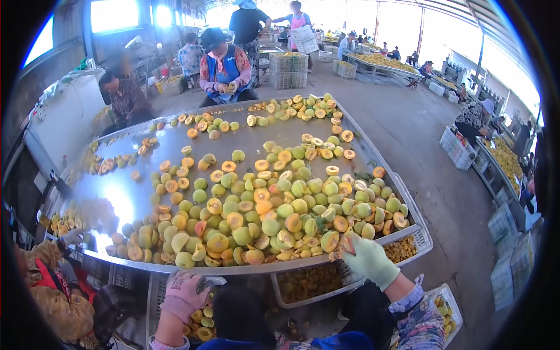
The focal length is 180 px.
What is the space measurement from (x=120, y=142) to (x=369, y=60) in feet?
15.009

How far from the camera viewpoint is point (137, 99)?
1.164 m

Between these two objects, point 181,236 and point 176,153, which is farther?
point 176,153

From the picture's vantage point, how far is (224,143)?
921 mm

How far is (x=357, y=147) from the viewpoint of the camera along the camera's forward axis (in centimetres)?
88.5

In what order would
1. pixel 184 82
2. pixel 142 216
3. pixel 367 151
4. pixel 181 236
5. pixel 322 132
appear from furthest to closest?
pixel 184 82
pixel 322 132
pixel 367 151
pixel 142 216
pixel 181 236

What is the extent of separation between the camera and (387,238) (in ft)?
1.564

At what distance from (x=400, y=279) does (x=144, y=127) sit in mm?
1657

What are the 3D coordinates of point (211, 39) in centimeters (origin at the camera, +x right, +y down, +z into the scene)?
(-49.3, -103.0, 101.6)

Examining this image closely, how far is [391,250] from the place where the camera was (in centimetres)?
70.9

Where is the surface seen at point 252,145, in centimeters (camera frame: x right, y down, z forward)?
(-12.0, -13.9, 89.3)

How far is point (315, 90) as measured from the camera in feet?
8.222

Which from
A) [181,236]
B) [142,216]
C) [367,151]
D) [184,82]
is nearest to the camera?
[181,236]

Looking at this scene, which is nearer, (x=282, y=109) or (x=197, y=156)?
(x=197, y=156)

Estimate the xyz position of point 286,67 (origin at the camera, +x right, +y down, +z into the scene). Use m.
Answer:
(0.149, -1.515, 2.244)

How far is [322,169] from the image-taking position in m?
0.760

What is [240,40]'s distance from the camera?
202.1cm

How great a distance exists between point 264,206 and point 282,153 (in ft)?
0.982

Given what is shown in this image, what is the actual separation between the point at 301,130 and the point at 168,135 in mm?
852

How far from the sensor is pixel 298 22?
99.73 inches

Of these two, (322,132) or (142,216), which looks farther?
(322,132)

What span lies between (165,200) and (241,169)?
1.187 feet

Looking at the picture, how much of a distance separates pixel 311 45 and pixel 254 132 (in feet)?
9.028
